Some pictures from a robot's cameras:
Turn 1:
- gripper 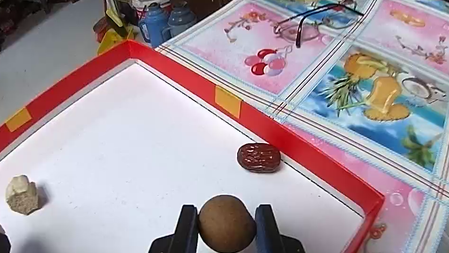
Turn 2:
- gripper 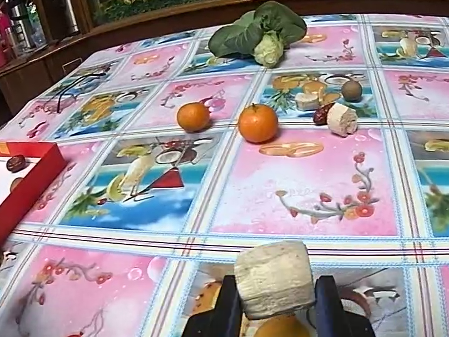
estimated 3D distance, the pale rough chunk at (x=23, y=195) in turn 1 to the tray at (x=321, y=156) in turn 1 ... 0.200 metres
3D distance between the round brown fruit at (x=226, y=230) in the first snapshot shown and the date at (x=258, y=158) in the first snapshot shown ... 0.082 metres
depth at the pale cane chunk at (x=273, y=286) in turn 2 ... 0.113 metres
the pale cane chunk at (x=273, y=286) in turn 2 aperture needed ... 0.026 metres
